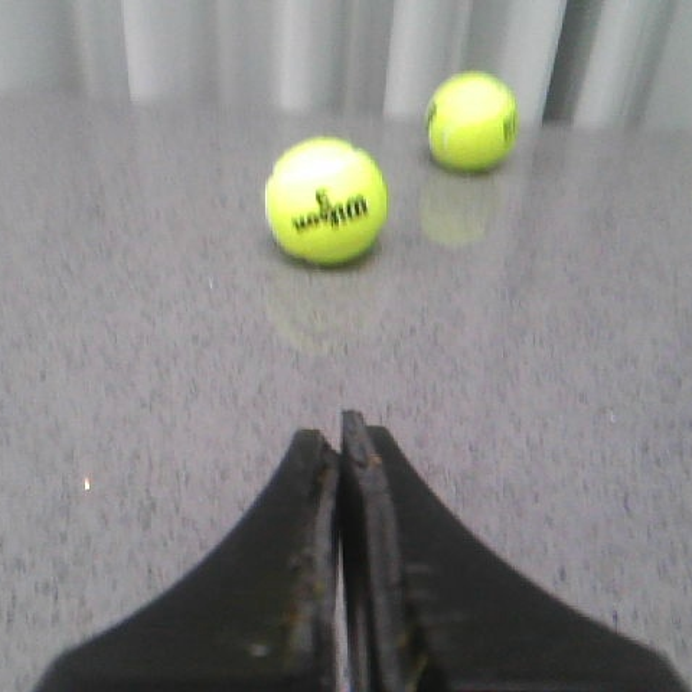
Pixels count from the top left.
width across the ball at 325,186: 0.06m
